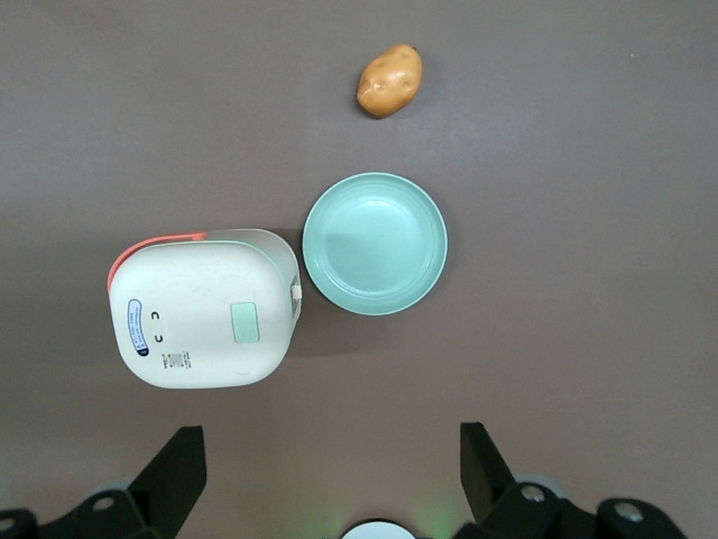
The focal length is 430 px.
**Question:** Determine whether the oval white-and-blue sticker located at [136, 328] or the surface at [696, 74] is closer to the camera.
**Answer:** Between the oval white-and-blue sticker located at [136, 328] and the surface at [696, 74], the lens is nearest to the oval white-and-blue sticker located at [136, 328].

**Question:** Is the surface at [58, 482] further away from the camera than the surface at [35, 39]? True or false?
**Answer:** True

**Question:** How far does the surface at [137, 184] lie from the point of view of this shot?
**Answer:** The depth of the surface at [137, 184] is 601 mm.

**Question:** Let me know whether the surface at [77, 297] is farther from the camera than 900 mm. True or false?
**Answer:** False

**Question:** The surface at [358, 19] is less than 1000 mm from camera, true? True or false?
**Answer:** True

